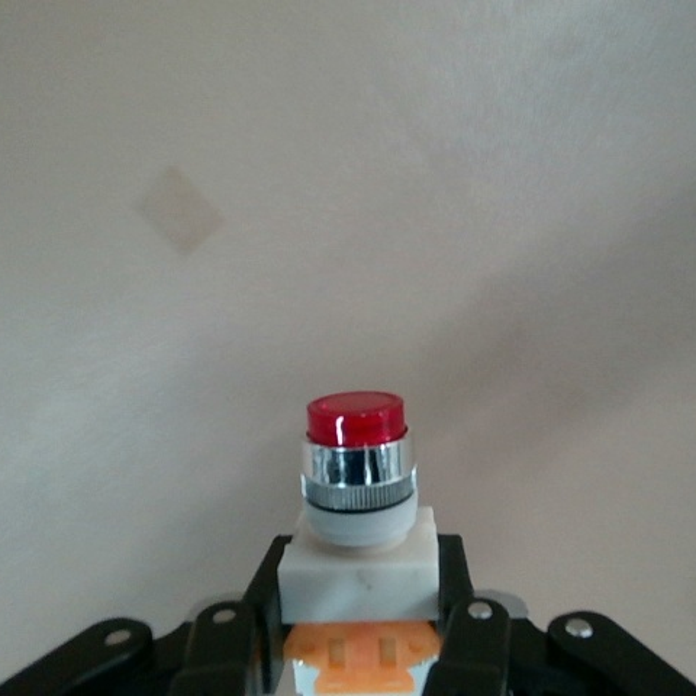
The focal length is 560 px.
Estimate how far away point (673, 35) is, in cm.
21.3
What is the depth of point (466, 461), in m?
0.248
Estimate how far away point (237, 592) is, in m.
0.262
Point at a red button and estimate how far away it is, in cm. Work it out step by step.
Position in the image: (348, 419)
Edges: (308, 419), (403, 419)
Span in the image = 403 − 308 = 95 px
True span ≈ 2.3 cm
Distance = focal length × true span ÷ span in the image = 560 × 2.3 ÷ 95 = 13.6 cm
